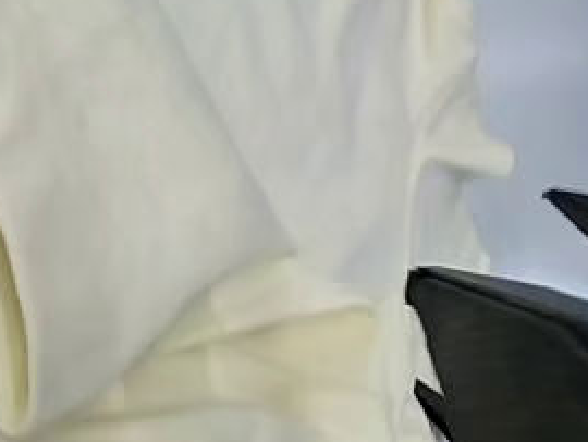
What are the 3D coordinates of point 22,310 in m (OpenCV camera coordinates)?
(-0.046, 0.015, 0.105)

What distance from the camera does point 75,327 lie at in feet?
0.367

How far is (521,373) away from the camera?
0.080 m

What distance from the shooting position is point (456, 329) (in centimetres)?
9.3

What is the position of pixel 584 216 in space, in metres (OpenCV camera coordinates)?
(0.115, 0.000, 0.299)

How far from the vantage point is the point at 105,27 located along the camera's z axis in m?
0.120

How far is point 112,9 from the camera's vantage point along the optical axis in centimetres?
12.1

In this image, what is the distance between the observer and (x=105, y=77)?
119mm

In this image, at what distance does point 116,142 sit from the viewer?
120 millimetres

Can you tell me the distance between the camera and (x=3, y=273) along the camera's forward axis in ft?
0.341

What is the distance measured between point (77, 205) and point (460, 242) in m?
0.205

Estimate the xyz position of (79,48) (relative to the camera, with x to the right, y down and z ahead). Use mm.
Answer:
(-38, -31, 115)

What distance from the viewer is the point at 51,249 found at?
0.356ft
